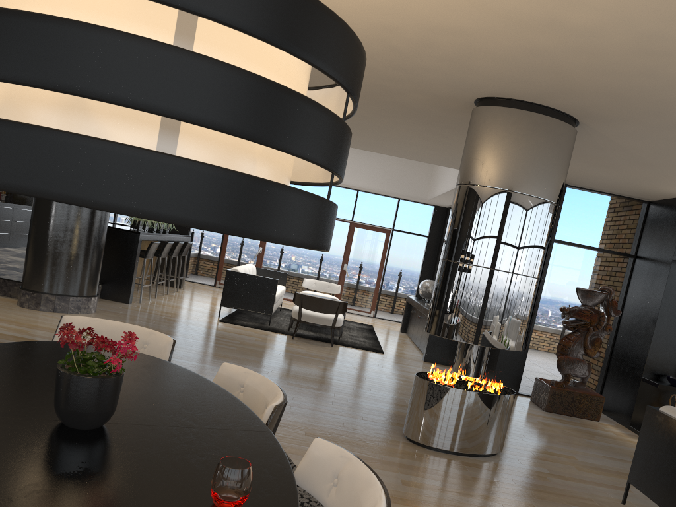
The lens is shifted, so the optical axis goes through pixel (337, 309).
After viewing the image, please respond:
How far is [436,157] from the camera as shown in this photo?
7216 mm

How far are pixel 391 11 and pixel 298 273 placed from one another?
39.0 ft

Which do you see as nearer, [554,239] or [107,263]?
[554,239]

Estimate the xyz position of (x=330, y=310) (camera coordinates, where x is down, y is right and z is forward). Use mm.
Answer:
(18, -108, 8288)

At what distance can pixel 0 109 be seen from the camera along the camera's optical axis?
24.8 inches

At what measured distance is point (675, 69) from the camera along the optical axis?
3.21m

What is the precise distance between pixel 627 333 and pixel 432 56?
497 centimetres

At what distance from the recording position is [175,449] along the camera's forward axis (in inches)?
65.8

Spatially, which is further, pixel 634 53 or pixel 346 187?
pixel 346 187

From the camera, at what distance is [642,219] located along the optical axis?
24.2 feet

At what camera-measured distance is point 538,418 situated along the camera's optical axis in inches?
254

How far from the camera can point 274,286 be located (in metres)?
8.97

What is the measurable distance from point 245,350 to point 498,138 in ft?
12.9

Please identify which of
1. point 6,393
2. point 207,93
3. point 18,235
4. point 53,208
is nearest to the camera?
point 207,93

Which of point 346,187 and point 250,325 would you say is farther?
point 346,187

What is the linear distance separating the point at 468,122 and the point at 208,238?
29.0 ft

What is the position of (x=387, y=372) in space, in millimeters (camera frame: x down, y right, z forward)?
(795, 617, 7314)

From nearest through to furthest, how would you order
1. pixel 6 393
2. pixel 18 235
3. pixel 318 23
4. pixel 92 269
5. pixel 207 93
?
pixel 207 93 → pixel 318 23 → pixel 6 393 → pixel 92 269 → pixel 18 235

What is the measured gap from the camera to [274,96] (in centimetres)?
60

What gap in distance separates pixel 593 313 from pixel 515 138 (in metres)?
3.39

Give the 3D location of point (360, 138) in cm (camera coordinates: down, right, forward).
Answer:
(-204, 27, 695)

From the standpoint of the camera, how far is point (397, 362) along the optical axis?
814 centimetres

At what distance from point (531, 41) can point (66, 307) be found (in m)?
5.96
